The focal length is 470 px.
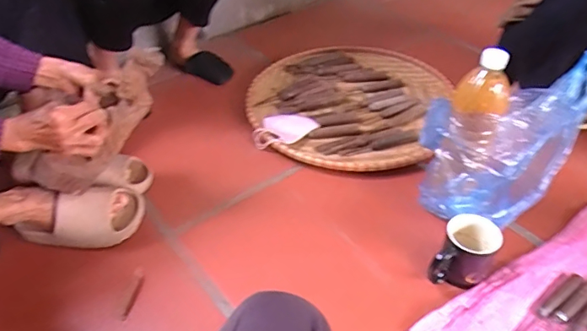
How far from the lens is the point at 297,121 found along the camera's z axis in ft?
3.682

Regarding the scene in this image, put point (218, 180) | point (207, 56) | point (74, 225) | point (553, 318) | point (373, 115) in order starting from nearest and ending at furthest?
point (553, 318)
point (74, 225)
point (218, 180)
point (373, 115)
point (207, 56)

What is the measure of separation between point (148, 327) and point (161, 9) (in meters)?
0.798

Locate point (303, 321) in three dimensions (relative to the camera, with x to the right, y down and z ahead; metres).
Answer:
(0.010, 0.165, 0.502)

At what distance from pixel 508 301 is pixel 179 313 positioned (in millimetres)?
526

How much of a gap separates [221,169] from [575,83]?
676 millimetres

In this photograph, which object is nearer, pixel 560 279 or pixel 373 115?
pixel 560 279

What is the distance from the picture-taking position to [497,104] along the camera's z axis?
740 mm

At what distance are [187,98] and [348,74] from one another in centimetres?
43.0

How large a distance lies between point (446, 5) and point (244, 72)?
2.643ft

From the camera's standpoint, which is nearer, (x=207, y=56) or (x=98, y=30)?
(x=98, y=30)

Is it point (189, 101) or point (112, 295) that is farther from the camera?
point (189, 101)

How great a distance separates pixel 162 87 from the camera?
124.6 centimetres

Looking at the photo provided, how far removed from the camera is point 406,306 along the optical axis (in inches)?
29.90

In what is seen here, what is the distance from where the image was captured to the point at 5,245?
2.657 ft

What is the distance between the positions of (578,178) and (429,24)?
767 millimetres

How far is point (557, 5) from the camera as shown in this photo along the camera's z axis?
2.678 feet

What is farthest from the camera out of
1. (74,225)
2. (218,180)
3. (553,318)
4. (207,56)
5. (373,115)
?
(207,56)

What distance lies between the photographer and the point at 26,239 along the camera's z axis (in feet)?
2.668

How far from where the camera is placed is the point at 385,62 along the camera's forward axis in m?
1.326

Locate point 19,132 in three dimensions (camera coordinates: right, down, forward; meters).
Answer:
(-0.414, -0.050, 0.717)

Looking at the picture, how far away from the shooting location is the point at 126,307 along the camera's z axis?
763mm

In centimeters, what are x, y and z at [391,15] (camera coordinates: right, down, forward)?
(33.4, -50.9, 161.2)
